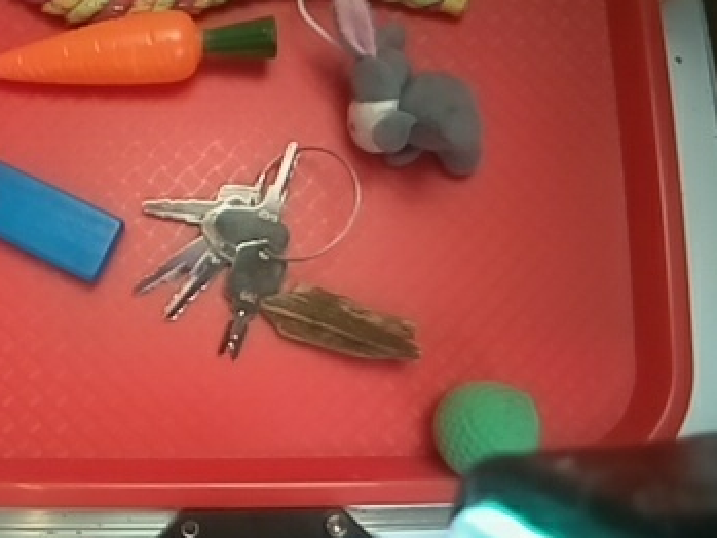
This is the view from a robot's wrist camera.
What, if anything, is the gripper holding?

The gripper does not appear to be holding anything, though its blurry dark part at the bottom right overlaps the edge of the green ball in the view.

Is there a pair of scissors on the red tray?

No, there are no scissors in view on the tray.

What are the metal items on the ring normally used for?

They are keys, which are normally used for opening and closing locks.

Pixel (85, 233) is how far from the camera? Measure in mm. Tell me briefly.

The camera sees pixel (85, 233) at a depth of 274 mm.

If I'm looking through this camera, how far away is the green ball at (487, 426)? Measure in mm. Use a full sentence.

The camera is separated from the green ball at (487, 426) by 276 mm.

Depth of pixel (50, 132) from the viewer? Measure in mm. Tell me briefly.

The distance from the camera to pixel (50, 132) is 287 mm.

